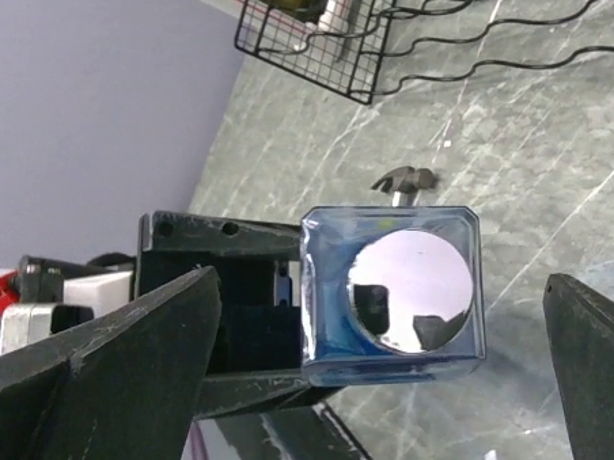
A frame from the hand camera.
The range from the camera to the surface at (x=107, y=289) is 321mm.
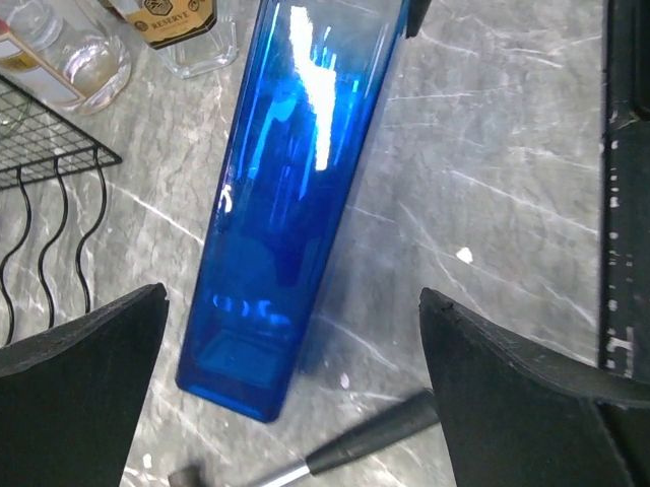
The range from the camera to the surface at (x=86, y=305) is 325mm.
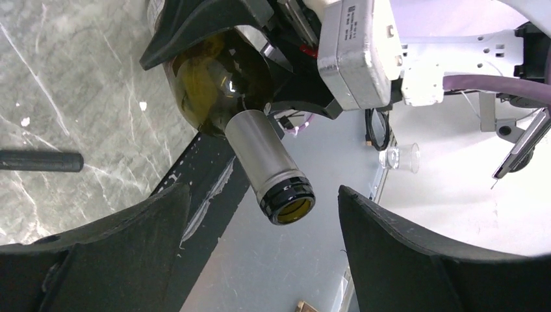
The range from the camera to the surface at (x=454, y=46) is 338mm.
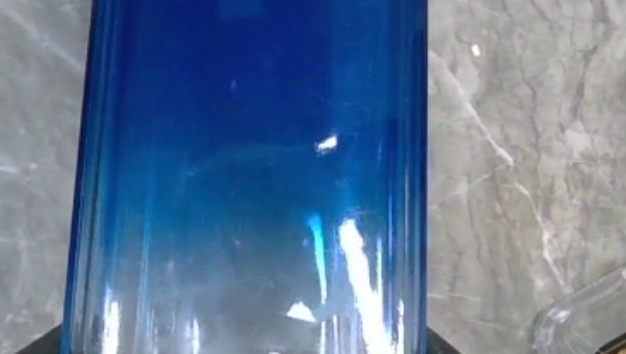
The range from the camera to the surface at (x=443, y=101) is 277mm.
